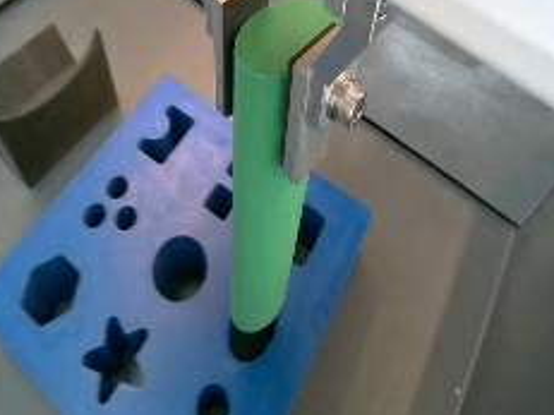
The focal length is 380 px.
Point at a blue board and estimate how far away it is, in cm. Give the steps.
Position in the image: (113, 305)
Endpoints: (43, 216), (298, 386)
Size in the image = √((298 − 43)² + (386 − 216)²) = 306 px
Physical size ≈ 22.7 cm
Depth = focal length × physical size / size in the image = 380 × 22.7 / 306 = 28.2 cm
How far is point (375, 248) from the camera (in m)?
0.359
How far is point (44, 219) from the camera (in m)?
0.309
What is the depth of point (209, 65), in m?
0.467
